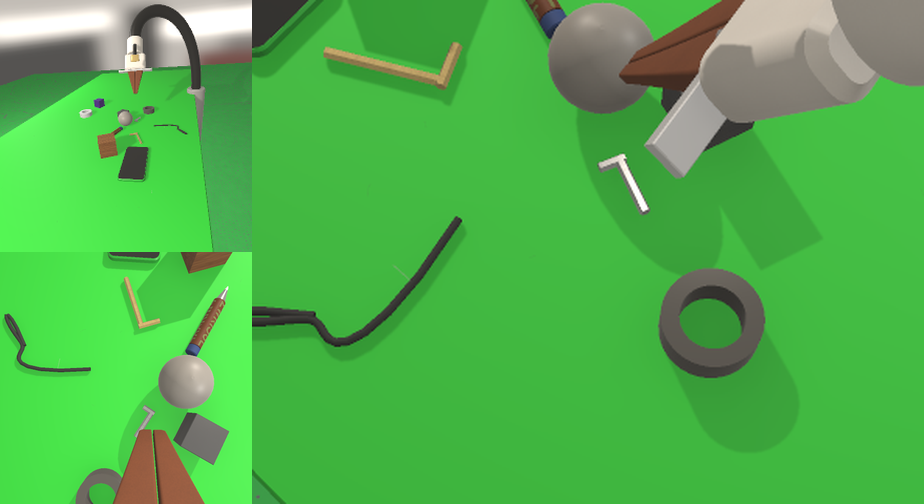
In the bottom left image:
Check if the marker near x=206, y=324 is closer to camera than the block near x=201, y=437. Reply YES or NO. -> NO.
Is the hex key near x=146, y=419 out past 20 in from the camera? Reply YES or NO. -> NO.
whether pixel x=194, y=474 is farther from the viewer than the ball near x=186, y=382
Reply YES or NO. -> YES.
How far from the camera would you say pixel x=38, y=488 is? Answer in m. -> Somewhere near 0.217 m.
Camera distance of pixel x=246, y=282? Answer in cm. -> Estimated at 24.3 cm.
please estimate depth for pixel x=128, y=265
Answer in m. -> Depth: 0.255 m.
